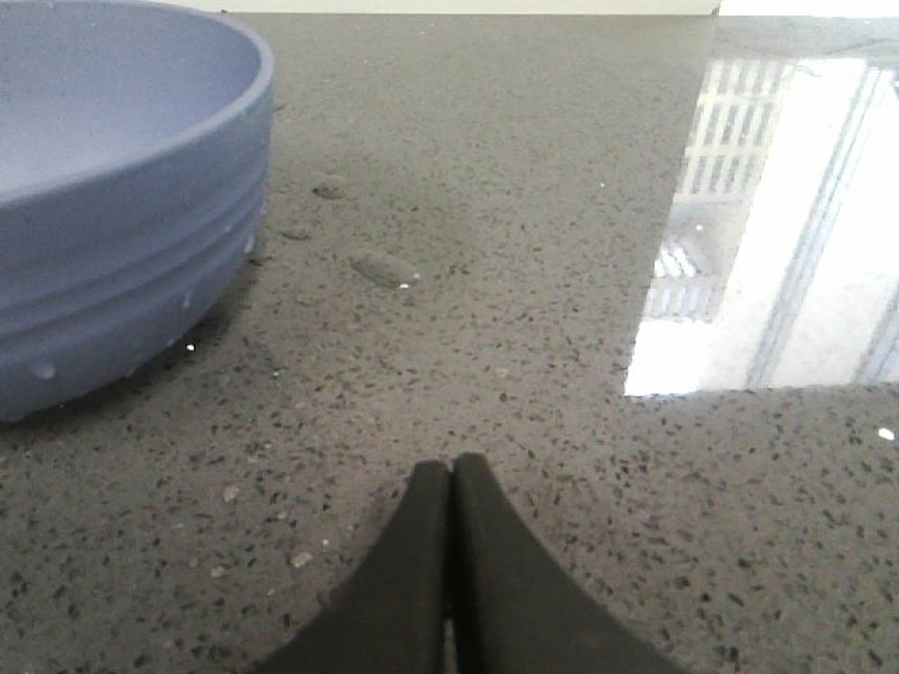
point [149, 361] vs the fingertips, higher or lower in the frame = higher
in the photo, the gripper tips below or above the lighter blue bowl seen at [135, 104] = below
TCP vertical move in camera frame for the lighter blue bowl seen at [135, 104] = up
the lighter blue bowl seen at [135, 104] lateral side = left
